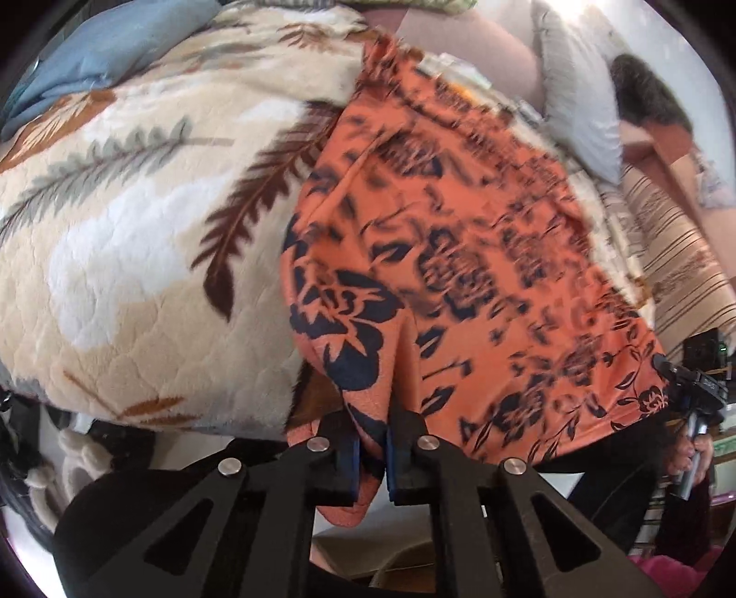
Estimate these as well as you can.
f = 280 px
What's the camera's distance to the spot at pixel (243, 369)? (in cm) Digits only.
13
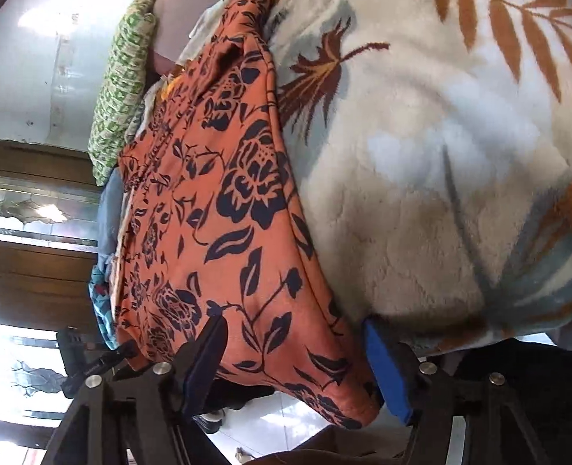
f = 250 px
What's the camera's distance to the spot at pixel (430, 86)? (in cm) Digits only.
8
